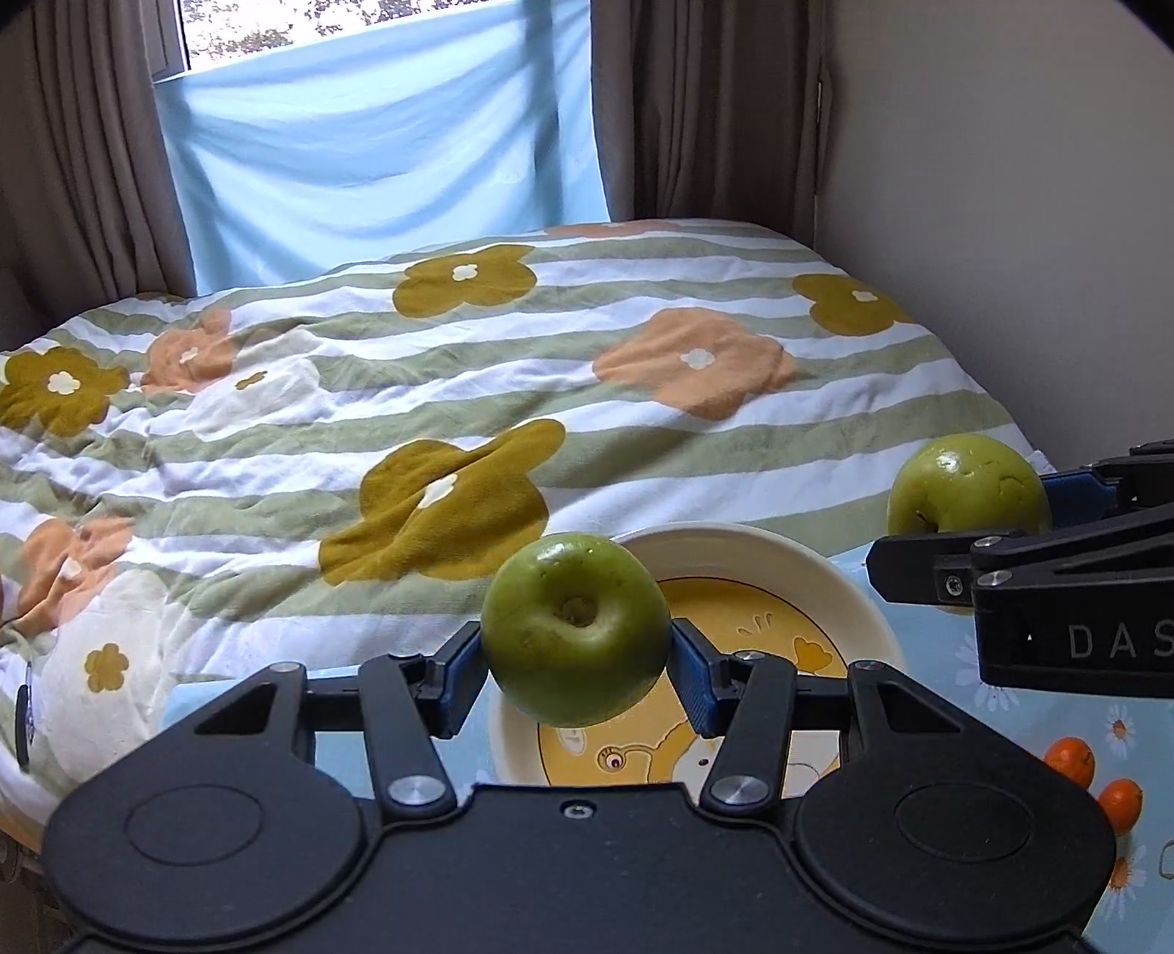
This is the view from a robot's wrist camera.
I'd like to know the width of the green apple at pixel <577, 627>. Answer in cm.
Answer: 4.5 centimeters.
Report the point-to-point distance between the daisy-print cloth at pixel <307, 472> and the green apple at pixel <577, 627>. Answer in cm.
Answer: 63.0 centimeters.
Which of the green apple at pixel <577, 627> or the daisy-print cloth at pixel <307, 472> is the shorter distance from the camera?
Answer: The green apple.
